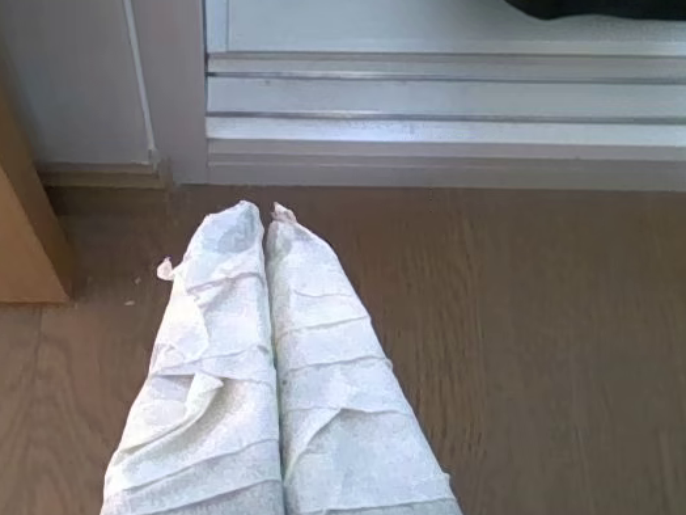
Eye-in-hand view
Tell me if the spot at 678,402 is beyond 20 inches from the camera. Yes.
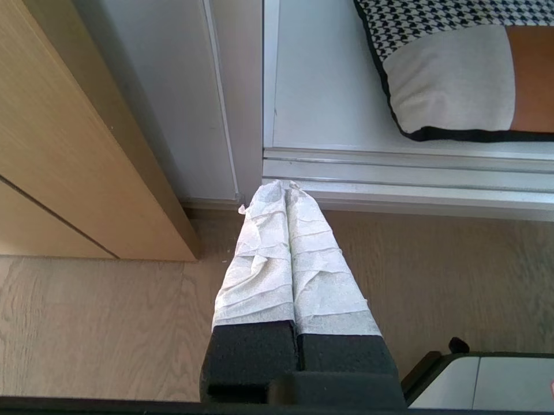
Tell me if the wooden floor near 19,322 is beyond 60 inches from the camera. No.
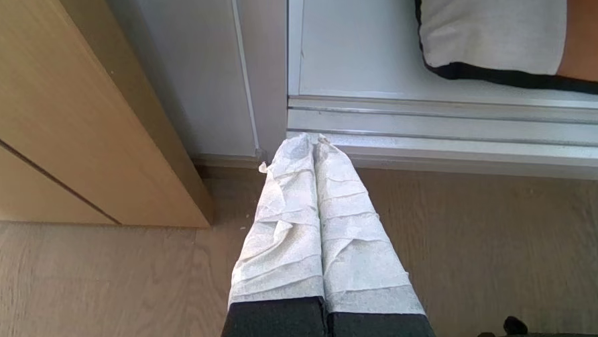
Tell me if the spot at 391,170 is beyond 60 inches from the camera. No.
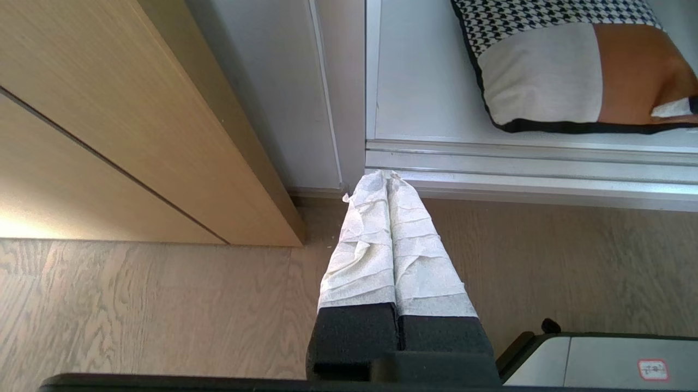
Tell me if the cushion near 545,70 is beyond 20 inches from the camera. Yes.
